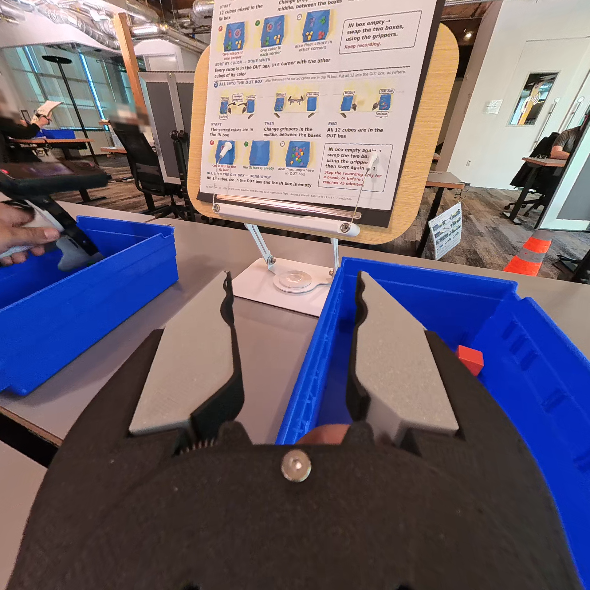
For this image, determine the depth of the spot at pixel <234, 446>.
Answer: 5.3 centimetres
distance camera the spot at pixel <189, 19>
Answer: 485.6 centimetres
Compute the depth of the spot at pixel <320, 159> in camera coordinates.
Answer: 31.6 centimetres
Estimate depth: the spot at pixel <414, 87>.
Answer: 27.3 centimetres
